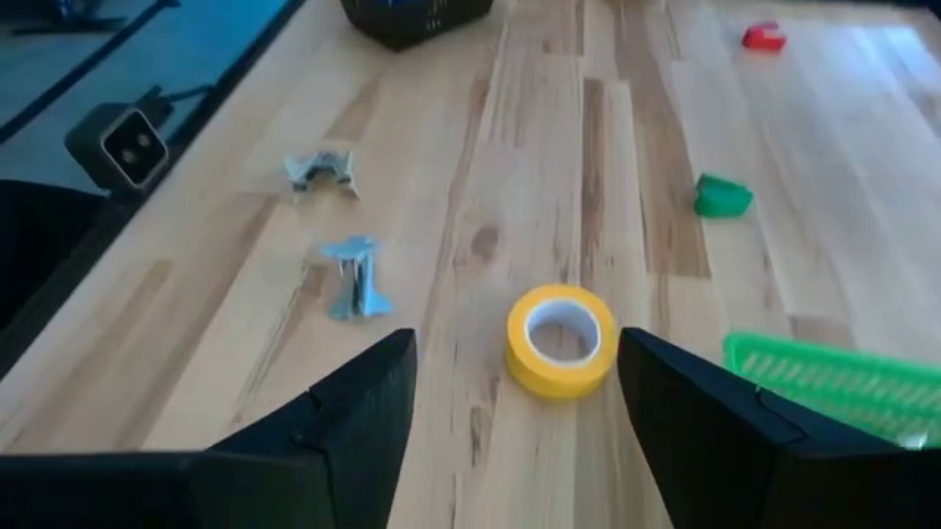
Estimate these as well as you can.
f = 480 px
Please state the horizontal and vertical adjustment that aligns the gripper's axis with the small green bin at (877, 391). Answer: 7.1 inches right and 3.2 inches down
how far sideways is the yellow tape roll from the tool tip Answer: 1.5 inches right
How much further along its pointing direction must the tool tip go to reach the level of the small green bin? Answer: Approx. 3.8 inches
